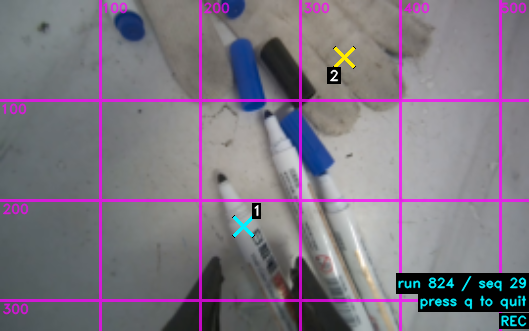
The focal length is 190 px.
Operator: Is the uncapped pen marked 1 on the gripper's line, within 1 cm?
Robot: no
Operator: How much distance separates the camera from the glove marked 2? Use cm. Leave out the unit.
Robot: 11.3
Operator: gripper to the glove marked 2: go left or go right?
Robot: right
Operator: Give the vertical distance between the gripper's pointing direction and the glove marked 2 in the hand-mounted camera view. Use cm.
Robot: up 9.0
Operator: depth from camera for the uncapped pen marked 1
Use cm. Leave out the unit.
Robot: 9.0
